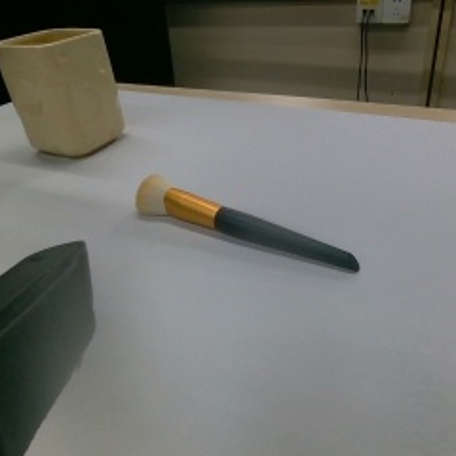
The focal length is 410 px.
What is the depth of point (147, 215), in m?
0.314
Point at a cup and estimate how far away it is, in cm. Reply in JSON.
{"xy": [54, 63], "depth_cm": 36.2}
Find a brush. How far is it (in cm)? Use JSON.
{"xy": [164, 200], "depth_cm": 29.9}
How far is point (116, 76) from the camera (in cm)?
121.1
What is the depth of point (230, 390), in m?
0.185
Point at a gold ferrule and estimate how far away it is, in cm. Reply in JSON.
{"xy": [194, 209], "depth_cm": 28.8}
